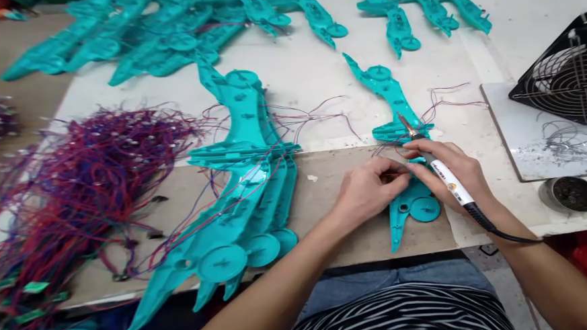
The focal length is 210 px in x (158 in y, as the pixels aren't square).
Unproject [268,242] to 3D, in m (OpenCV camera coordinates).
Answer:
(-0.025, 0.122, 0.298)

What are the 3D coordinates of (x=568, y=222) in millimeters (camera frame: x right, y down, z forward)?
(351, 110, 167)

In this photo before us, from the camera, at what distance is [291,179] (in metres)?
0.334

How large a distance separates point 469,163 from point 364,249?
198mm

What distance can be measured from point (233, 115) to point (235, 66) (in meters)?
0.211

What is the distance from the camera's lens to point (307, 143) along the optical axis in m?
0.364

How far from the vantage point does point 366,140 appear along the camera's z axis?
0.330 m

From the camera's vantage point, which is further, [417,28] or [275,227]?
[417,28]

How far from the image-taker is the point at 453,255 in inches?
13.81

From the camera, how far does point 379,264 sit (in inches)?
13.38

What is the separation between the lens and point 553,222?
0.581 feet

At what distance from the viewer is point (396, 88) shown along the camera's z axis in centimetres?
33.2

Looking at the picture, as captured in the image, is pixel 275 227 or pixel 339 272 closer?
pixel 275 227

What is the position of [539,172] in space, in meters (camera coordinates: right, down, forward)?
(0.336, 0.017, 0.195)

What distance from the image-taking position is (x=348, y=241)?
28.8cm

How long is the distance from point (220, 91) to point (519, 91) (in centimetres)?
46.1

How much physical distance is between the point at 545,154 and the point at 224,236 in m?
0.447

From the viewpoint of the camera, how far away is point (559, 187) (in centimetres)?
17.4

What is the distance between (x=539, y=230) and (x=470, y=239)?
0.321 ft

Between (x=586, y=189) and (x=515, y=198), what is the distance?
9.7 centimetres
